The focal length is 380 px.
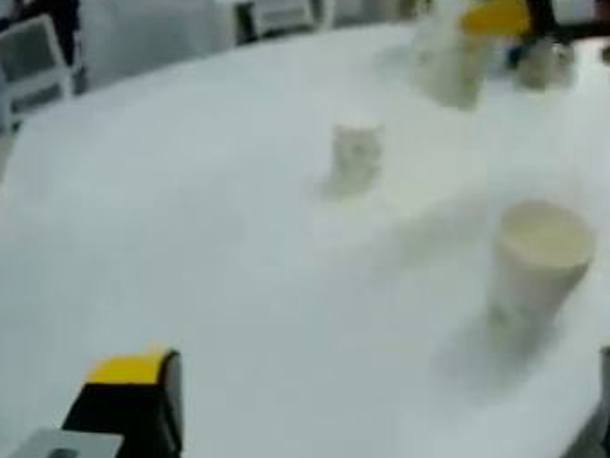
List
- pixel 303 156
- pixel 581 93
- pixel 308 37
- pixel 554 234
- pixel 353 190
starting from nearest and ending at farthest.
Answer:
pixel 554 234 → pixel 353 190 → pixel 303 156 → pixel 581 93 → pixel 308 37

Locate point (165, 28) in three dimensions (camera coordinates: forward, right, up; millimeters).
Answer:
(987, -444, 573)

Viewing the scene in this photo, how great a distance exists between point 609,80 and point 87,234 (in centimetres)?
126.7

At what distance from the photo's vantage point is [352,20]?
8.910 feet

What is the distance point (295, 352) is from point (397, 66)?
0.775m

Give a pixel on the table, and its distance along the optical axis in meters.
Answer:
(198,216), 0.450 meters

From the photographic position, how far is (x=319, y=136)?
58.0 cm

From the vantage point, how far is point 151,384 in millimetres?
92

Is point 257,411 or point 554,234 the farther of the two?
point 257,411

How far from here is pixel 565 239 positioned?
216 mm

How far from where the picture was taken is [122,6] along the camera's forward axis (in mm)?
899

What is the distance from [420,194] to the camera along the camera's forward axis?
1.450 feet

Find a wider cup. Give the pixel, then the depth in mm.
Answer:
[542,259], 206 mm

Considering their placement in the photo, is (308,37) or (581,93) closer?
(581,93)

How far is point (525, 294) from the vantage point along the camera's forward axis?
0.731 feet

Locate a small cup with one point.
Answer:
(357, 152)

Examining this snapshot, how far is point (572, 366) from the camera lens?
0.242m

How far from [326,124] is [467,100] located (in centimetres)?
37.5

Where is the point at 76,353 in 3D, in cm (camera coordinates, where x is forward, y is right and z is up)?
(30.3, -21.9, -12.0)

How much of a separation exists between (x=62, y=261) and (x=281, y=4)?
2.780 m
